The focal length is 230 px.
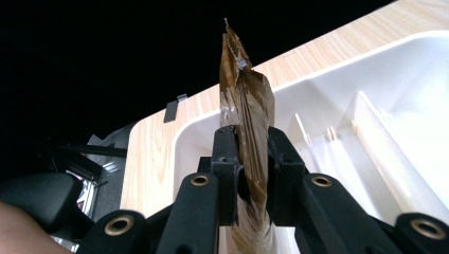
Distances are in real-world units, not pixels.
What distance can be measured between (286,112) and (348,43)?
0.20 m

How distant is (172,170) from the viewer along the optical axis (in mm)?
199

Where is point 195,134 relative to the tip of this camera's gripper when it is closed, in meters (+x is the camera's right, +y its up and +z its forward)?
(-0.036, 0.002, 0.111)

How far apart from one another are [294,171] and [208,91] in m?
0.33

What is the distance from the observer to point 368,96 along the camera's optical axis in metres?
0.21

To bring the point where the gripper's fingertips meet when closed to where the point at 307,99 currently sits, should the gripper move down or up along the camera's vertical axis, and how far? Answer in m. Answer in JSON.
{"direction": "up", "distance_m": 0.034}

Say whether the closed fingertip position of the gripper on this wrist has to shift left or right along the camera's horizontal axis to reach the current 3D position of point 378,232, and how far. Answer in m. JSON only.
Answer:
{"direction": "right", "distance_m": 0.026}

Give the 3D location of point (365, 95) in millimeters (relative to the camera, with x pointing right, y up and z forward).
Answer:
(131, 29, 210)

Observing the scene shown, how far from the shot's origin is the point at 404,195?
0.612ft

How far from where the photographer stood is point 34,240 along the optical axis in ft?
0.81

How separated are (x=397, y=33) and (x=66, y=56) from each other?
109.4cm

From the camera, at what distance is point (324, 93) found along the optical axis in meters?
0.20

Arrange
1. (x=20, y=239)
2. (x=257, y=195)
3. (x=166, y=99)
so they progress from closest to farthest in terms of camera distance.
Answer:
(x=257, y=195)
(x=20, y=239)
(x=166, y=99)

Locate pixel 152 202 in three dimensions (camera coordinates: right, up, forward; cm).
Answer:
(-9.4, -9.9, 30.1)

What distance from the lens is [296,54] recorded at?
0.35m

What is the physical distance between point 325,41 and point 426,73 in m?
0.18

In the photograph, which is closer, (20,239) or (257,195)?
(257,195)

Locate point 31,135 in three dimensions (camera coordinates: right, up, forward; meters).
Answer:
(-0.923, -0.035, 1.094)

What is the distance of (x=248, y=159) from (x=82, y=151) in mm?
1404

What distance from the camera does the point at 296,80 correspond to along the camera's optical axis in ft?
0.64

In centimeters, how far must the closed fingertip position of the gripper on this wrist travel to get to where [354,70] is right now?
13.6

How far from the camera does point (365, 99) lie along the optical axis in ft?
0.65

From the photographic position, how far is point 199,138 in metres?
0.23

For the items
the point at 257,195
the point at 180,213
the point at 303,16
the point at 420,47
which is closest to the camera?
the point at 180,213

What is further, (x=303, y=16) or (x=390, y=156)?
(x=303, y=16)

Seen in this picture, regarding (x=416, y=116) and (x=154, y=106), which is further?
(x=154, y=106)

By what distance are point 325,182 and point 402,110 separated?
0.21 meters
